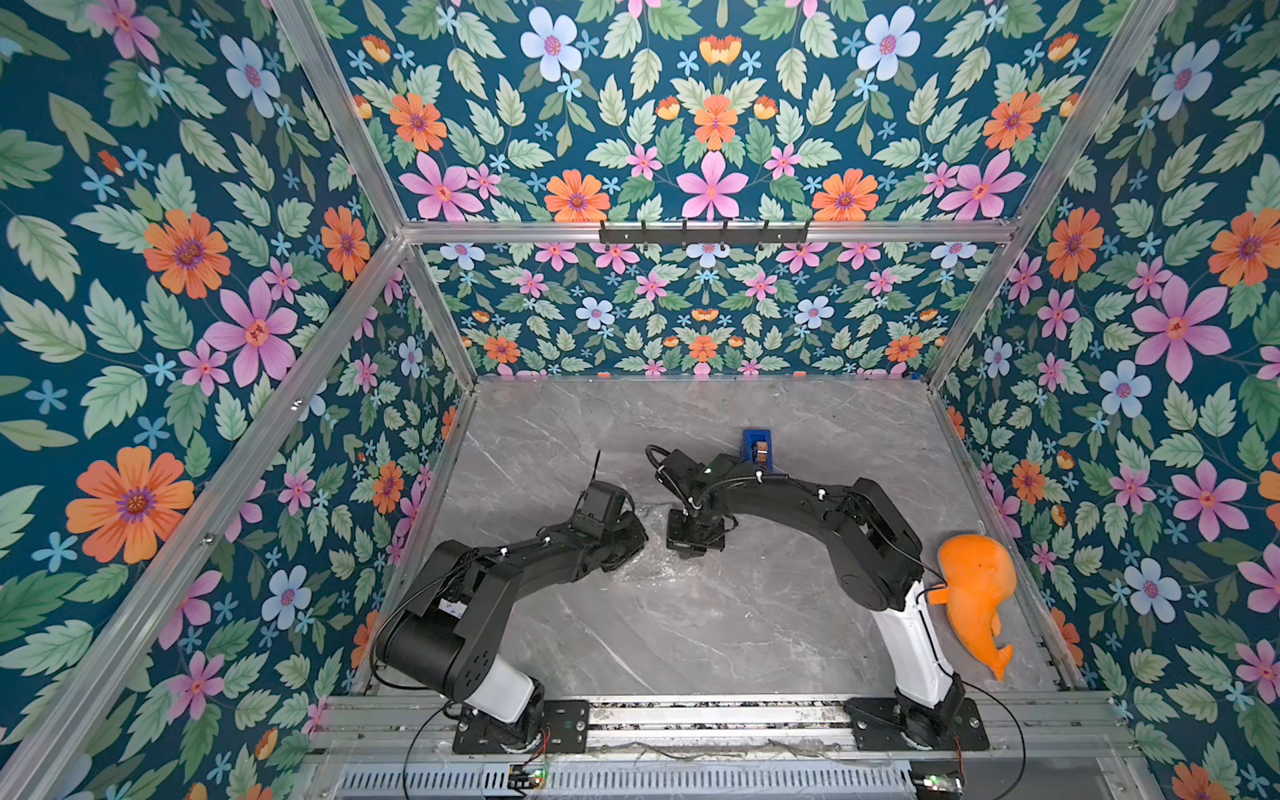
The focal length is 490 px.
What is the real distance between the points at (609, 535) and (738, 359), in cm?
61.2
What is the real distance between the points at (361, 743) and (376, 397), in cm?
56.9
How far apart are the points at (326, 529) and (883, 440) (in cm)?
109.6
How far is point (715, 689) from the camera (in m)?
0.79
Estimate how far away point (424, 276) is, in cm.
101.8
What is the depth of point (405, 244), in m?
0.95
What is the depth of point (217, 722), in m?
0.60
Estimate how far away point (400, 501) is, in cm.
99.0
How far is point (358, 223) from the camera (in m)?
0.86
